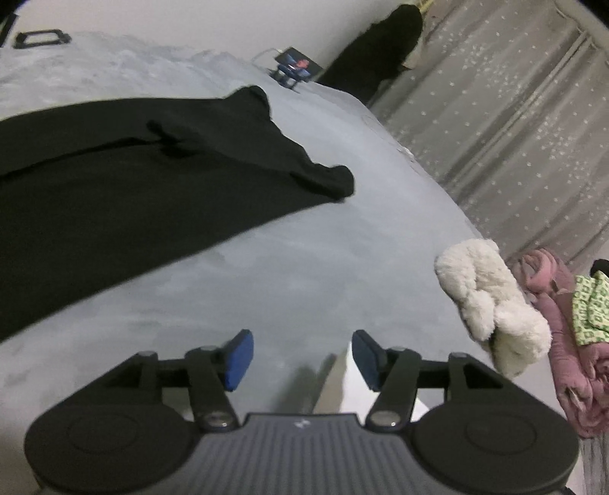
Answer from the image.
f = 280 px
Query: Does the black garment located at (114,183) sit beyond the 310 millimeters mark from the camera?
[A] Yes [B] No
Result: [B]
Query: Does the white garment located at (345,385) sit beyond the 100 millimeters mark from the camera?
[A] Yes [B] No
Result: [A]
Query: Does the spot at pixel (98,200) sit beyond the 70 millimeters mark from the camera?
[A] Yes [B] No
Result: [A]
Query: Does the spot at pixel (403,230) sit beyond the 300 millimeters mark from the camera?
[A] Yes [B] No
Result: [A]
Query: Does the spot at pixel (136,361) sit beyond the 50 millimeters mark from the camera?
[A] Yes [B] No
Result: [A]
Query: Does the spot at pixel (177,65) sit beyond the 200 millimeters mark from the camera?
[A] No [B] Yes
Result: [B]
